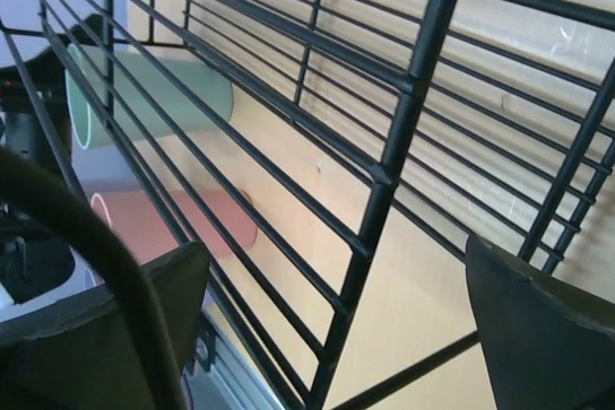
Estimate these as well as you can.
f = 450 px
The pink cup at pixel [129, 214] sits 27.3 centimetres from the gripper's fingertips.
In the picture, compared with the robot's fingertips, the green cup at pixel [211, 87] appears higher.
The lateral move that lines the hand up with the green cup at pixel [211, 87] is 12.5 centimetres to the left.
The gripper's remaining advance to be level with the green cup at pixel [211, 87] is 26.3 centimetres.
